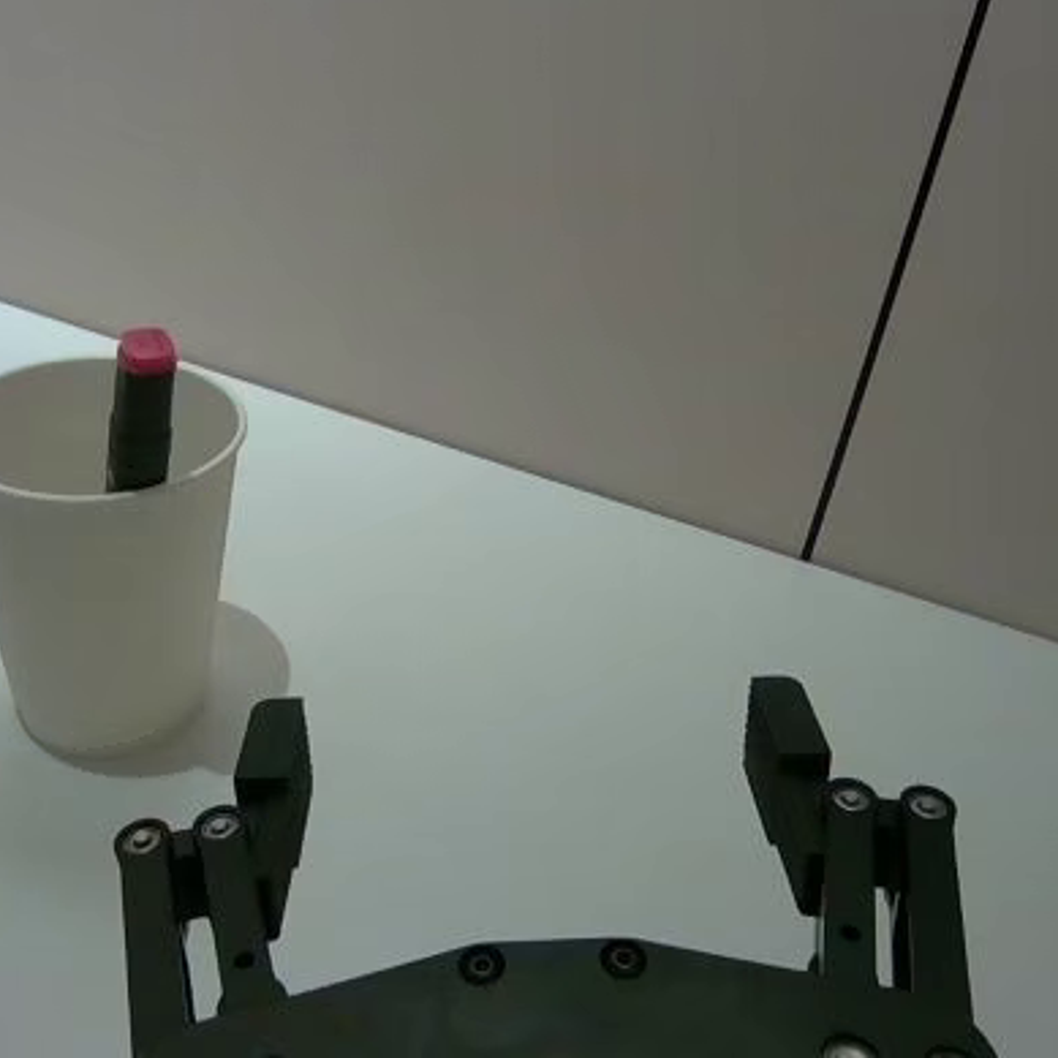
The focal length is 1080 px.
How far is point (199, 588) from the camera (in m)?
0.33
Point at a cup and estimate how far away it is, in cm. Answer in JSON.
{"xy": [101, 583], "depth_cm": 30.6}
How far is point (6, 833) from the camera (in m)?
0.33
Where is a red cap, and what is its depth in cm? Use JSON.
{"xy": [148, 352], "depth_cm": 27.0}
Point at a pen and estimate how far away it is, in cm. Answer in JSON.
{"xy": [137, 466], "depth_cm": 29.0}
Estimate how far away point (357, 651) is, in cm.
41.5
